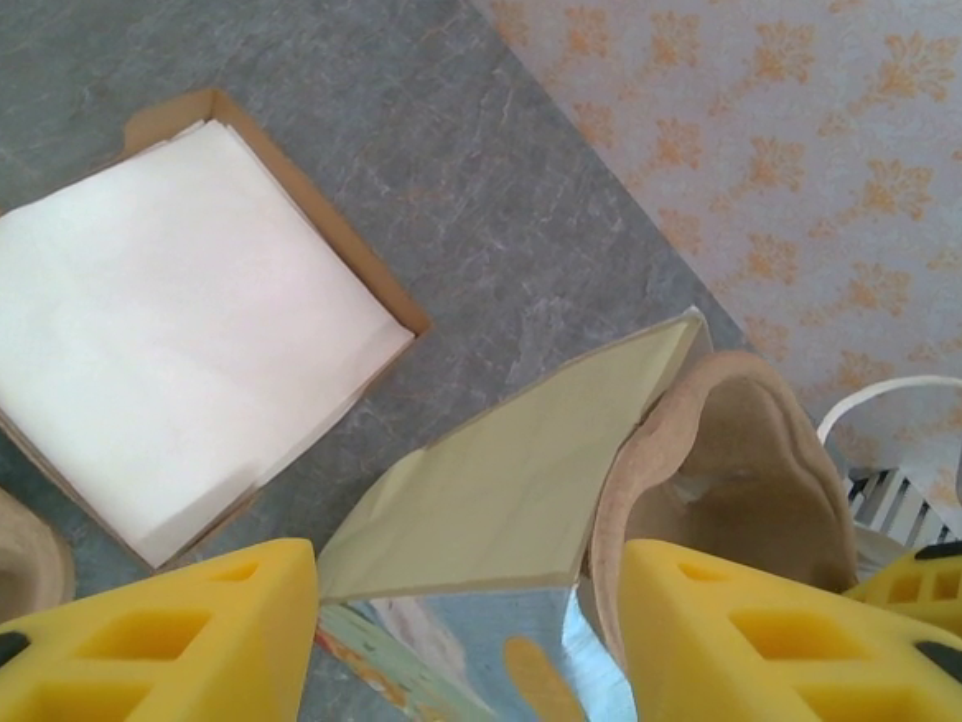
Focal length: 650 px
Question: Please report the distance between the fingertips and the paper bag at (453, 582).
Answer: 4.1 inches

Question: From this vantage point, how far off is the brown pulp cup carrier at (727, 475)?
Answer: 8.8 inches

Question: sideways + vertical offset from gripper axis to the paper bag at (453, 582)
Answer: 0.1 inches to the left / 3.1 inches down

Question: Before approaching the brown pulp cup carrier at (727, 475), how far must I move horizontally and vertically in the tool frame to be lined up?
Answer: 3.6 inches to the right / 2.8 inches down

